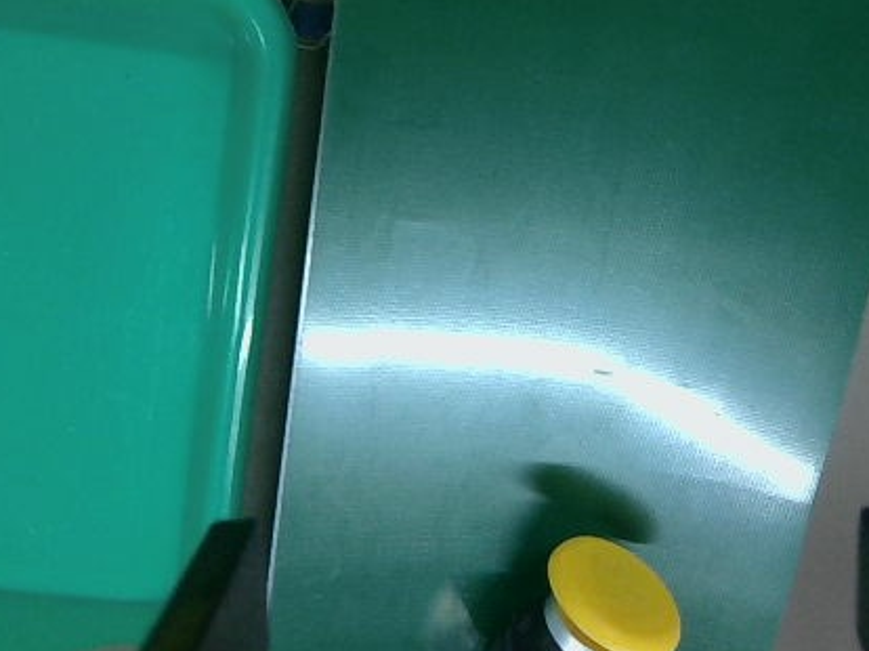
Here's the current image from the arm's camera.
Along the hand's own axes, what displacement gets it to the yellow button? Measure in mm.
24 right, 63 down and 87 forward
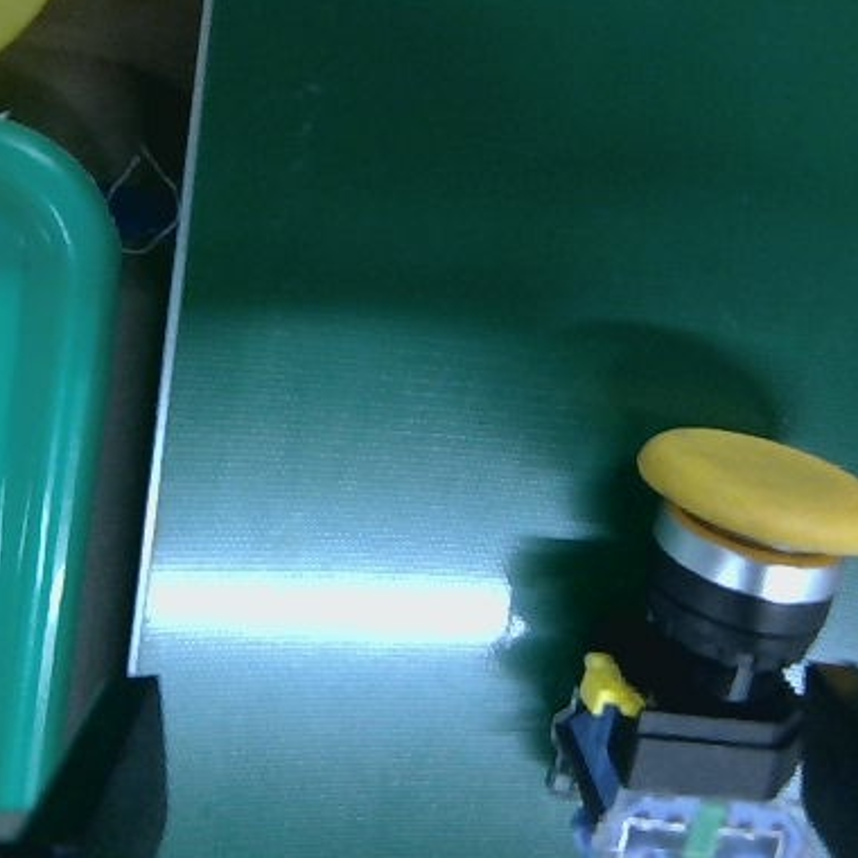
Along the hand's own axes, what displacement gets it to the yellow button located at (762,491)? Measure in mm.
42 right, 32 up and 0 back
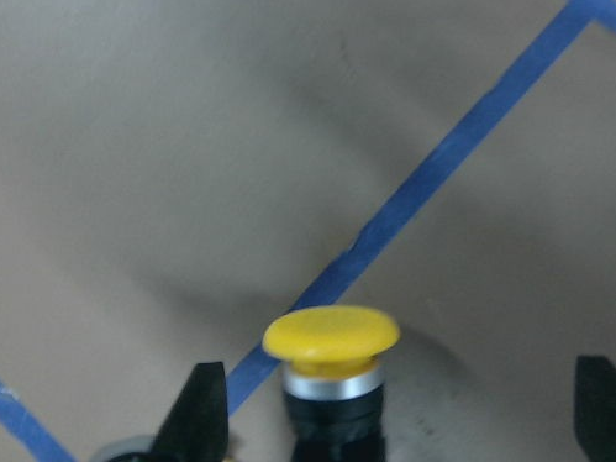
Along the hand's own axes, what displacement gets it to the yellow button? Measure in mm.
18 left, 11 up and 5 back
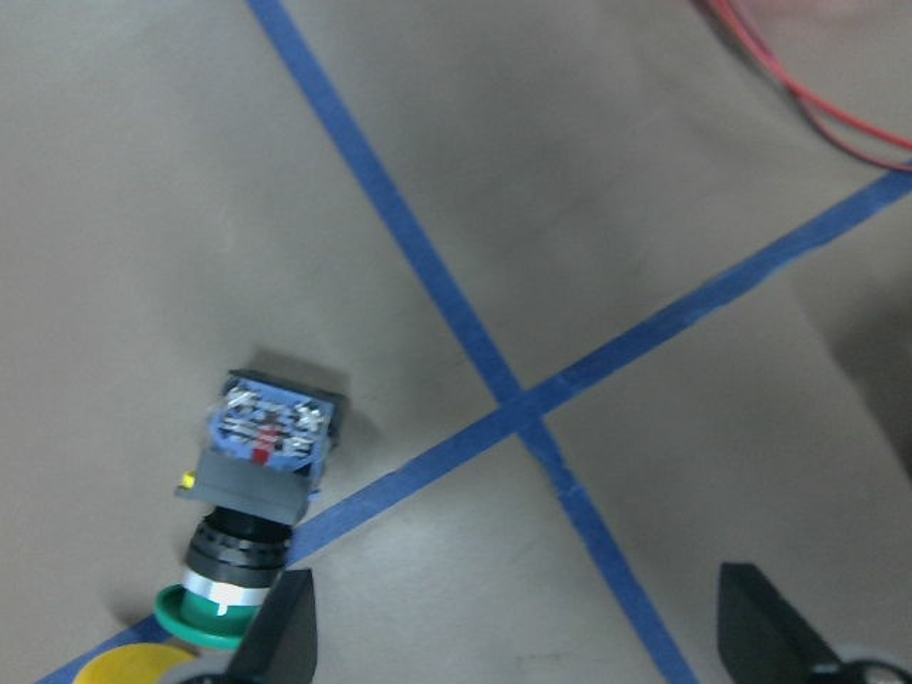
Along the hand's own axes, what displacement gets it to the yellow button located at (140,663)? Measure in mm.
111 left, 46 down and 37 forward
